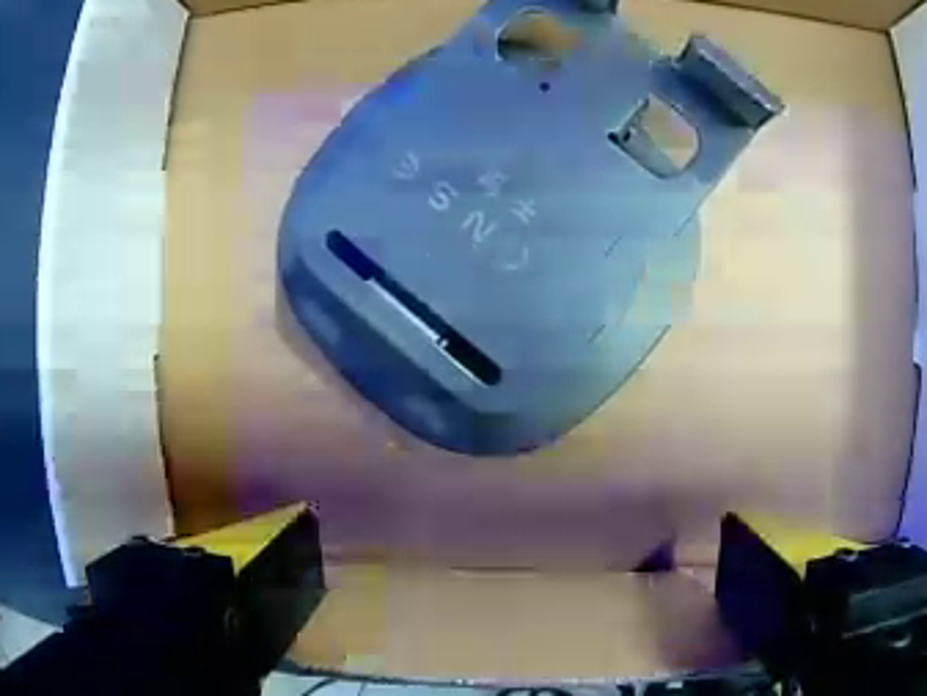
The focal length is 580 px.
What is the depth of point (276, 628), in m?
0.080
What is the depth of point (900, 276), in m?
0.118
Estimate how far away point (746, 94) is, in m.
0.091
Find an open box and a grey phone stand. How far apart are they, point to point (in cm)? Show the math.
Open box: pixel (122, 273), depth ~ 11.0 cm
Grey phone stand: pixel (491, 254), depth ~ 9.9 cm
Offset in the image plane ~ 8.6 cm
Depth offset = 11.0 - 9.9 = 1.1 cm
Total distance = sqrt(offset in the image plane**2 + depth offset**2) = sqrt(8.6**2 + 1.1**2) = 8.7 cm
